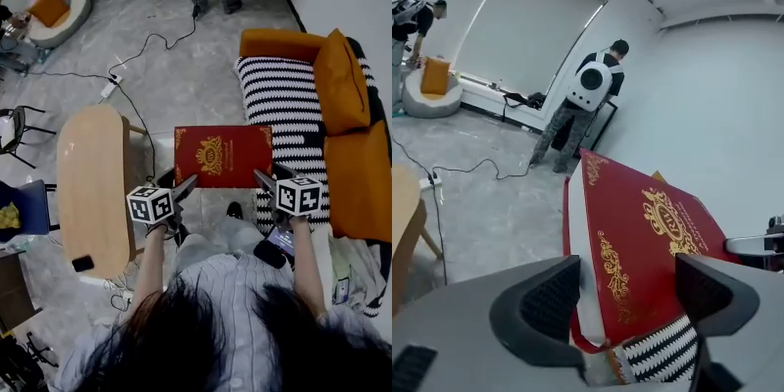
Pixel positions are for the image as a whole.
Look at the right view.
[request] what's the gap in depth from the book near x=642, y=245 to the person near x=575, y=123
[reply] Approx. 1.33 m.
[request] How far are the person near x=575, y=123 and the book near x=642, y=245 from each other?
[reply] Approx. 1.55 m.
[request] How far off is the spot at pixel x=676, y=310 from whoever took this picture?
[reply] Approx. 0.07 m.
